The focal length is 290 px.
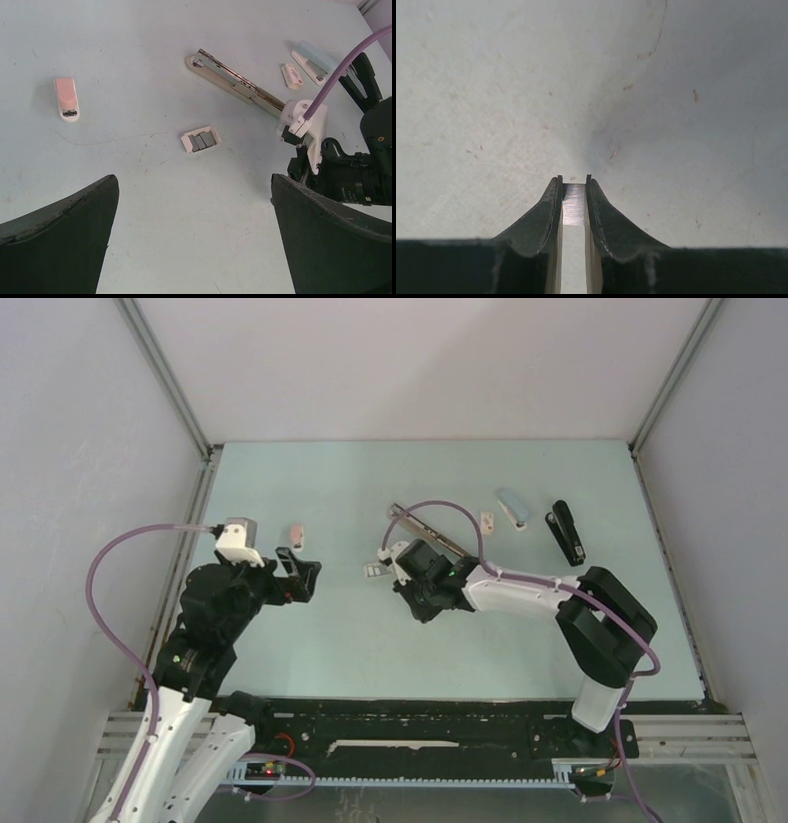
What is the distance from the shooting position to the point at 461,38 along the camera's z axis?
15.2 centimetres

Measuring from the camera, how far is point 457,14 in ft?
0.485

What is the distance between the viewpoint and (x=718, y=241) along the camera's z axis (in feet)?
0.640

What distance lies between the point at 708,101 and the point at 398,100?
17.5 cm

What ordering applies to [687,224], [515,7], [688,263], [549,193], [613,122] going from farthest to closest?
[687,224], [613,122], [515,7], [549,193], [688,263]

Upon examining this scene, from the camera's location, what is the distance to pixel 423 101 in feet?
0.534

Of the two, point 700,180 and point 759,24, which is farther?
point 700,180

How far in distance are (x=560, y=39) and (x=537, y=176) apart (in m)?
0.080

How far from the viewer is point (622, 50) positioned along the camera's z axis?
0.155 meters

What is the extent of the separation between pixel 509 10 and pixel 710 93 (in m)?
0.115

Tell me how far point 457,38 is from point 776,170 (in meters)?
0.196

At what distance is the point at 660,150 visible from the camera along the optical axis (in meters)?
0.173

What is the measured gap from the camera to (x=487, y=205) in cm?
18.5

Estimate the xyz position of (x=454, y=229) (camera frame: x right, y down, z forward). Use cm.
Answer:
(-9.3, 5.5, 19.1)

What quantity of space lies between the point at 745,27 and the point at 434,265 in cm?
17.0

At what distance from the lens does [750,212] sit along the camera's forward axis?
0.188 m

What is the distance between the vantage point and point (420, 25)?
0.149m

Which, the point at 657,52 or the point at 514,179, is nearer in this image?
the point at 657,52

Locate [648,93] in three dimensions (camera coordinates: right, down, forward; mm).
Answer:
(31, -29, 162)

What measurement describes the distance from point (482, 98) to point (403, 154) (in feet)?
0.209

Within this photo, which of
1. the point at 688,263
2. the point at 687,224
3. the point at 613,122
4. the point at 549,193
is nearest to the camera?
the point at 688,263

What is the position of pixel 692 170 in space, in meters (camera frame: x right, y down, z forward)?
(0.060, 0.014, 0.178)

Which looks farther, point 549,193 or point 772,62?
point 772,62
